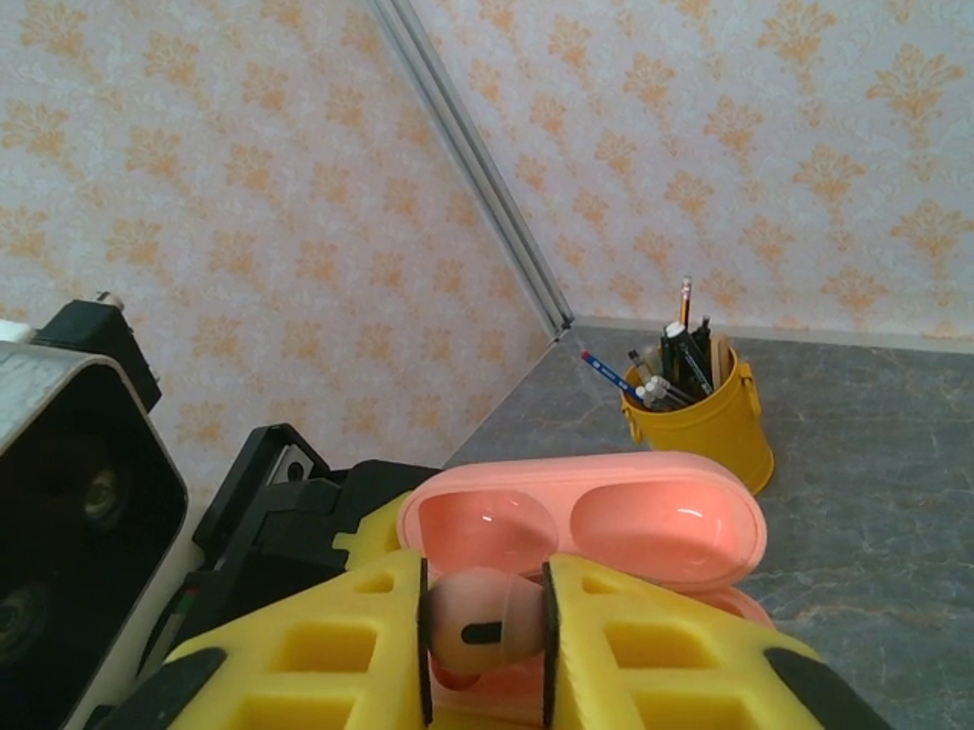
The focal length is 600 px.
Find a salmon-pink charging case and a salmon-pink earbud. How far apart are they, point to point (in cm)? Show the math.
Salmon-pink charging case: pixel (667, 517), depth ~ 9.5 cm
Salmon-pink earbud: pixel (484, 609), depth ~ 8.1 cm
Offset in the image plane ~ 3.0 cm
Depth offset = 9.5 - 8.1 = 1.4 cm
Straight-line distance = sqrt(offset in the image plane**2 + depth offset**2) = sqrt(3.0**2 + 1.4**2) = 3.3 cm
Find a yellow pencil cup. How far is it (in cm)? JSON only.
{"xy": [719, 429], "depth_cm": 45.5}
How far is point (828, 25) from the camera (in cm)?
44.6
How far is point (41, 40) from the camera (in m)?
0.536
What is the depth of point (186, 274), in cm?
62.5
